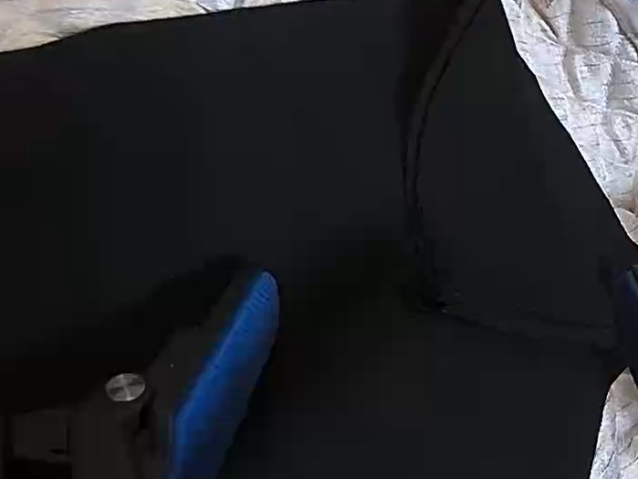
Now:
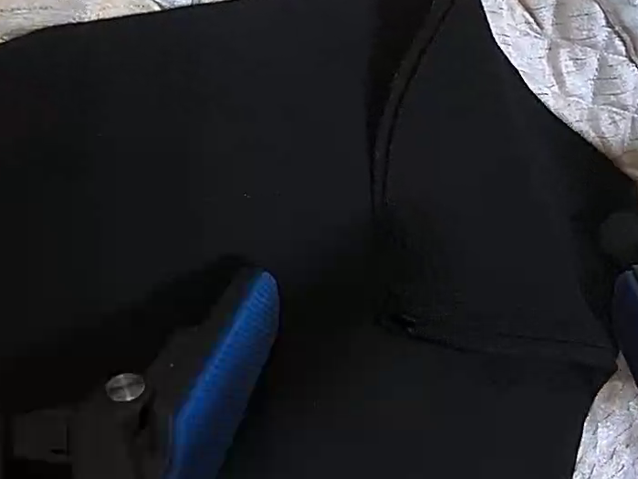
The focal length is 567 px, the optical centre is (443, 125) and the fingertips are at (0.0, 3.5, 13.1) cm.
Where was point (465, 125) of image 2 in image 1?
[489, 126]
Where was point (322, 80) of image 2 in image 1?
[357, 82]
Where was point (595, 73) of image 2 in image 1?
[609, 78]
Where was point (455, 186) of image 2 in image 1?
[481, 182]
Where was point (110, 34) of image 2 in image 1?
[151, 35]
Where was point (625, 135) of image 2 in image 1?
out of view
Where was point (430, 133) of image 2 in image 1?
[457, 132]
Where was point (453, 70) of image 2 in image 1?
[475, 76]
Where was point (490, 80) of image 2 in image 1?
[510, 86]
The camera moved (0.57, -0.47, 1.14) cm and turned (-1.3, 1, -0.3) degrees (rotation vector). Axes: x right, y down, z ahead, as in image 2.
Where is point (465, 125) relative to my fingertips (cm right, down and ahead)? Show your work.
In image 1: (489, 126)
Lens distortion: small
Corrected for the turn = (489, 126) rotated by (1.3, -1, 0.3) degrees = (479, 113)
Parallax in x = 479 − 465 = 14 px
Pixels from centre = 479 − 443 = 36 px
Depth = (focal length × move right − pixels from centre × move ahead) / parallax = (567 × 0.57 − 36 × 1.14) / 14 = (323.19 − 41.04) / 14 = 282.15 / 14 = 20.2 cm
Right of the camera = (x − centre x) × depth / focal length = (465 − 443) × 20.2 / 567 = 0.8 cm
Down from the camera = (y − centre y) × depth / focal length = (125 − 125) × 20.2 / 567 = 0.0 cm
Offset = (right, down, depth) − fingertips = (0.8, 0.0, 20.2) − (0.0, 3.5, 13.1) = (0.8, -3.5, 7.1) cm
Between the fingers? no
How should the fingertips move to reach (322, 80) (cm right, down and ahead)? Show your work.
In image 1: (357, 82)
Lens distortion: small
Corrected for the turn = (357, 82) rotated by (1.3, -1, 0.3) degrees = (347, 68)
Parallax in x = 347 − 322 = 25 px
Pixels from centre = 347 − 443 = -96 px
Depth = (focal length × move right − pixels from centre × move ahead) / parallax = (567 × 0.57 − (-96) × 1.14) / 25 = (323.19 − (-109.44)) / 25 = 432.63 / 25 = 17.3 cm
Right of the camera = (x − centre x) × depth / focal length = (322 − 443) × 17.3 / 567 = -3.7 cm
Down from the camera = (y − centre y) × depth / focal length = (80 − 125) × 17.3 / 567 = -1.4 cm
Offset = (right, down, depth) − fingertips = (-3.7, -1.4, 17.3) − (0.0, 3.5, 13.1) = (-3.7, -4.9, 4.2) cm
Between the fingers? no
